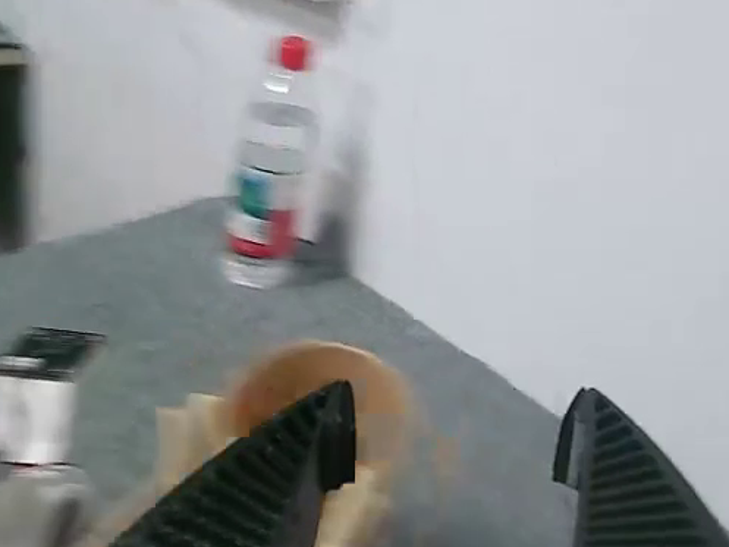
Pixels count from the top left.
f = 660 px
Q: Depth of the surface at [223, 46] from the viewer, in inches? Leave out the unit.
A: 25.8
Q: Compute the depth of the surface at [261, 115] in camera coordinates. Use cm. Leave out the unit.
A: 52.2
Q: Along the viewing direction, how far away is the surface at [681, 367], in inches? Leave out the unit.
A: 17.5
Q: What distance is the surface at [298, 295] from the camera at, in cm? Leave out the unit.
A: 59.6
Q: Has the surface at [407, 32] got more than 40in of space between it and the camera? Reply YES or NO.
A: NO
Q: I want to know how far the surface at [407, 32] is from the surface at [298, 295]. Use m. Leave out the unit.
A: 0.240
